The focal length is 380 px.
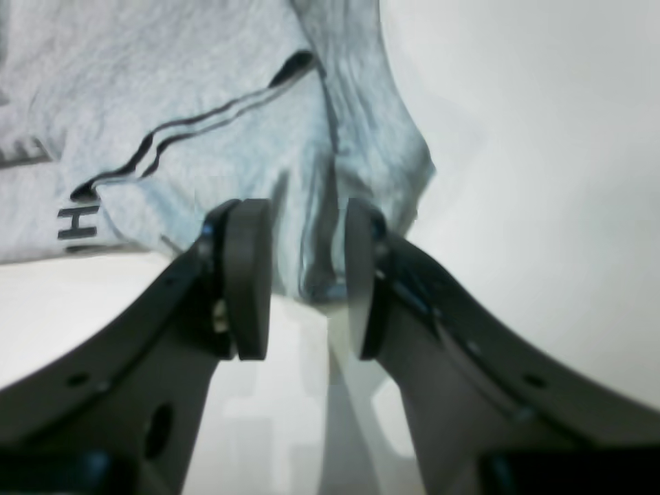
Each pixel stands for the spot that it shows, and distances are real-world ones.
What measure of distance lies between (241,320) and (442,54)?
0.171 m

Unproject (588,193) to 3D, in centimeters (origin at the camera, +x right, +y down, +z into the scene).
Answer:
(10.9, -2.3, 16.0)

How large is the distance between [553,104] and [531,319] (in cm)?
9.6

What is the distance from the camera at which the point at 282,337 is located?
0.620ft

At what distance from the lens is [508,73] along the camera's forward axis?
0.588 feet

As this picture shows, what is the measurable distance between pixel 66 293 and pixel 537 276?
0.268 meters

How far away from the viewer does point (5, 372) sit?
9.45 inches

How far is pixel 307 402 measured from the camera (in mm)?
179

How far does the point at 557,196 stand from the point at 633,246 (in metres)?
0.034

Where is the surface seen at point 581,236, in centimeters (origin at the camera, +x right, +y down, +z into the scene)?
(10.5, -0.5, 15.8)

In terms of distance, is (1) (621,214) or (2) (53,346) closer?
(1) (621,214)

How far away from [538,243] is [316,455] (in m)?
0.137

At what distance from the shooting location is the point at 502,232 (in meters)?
0.168

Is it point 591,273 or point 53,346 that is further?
point 53,346

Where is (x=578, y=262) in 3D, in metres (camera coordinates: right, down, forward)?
(0.103, 0.006, 0.157)

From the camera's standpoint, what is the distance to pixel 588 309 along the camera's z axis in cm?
15.4

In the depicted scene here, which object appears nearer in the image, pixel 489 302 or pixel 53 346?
pixel 489 302

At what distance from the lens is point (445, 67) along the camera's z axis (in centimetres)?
18.9

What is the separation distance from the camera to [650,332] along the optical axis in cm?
14.6

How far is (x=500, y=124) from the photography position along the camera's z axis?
0.577 ft

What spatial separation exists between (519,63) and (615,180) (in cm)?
6.9
